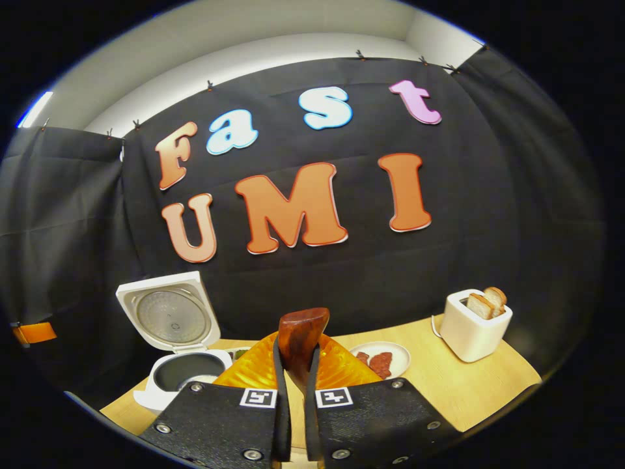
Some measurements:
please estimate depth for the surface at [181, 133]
72.4 cm
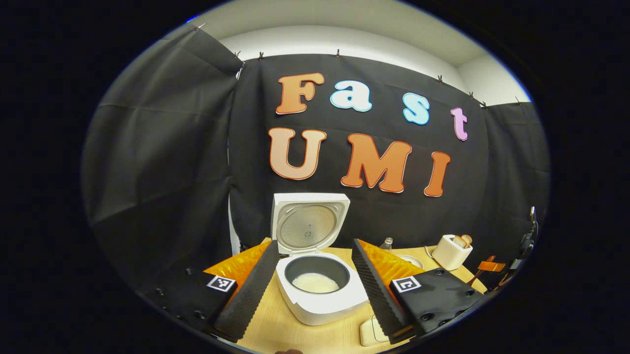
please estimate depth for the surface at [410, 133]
72.5 cm
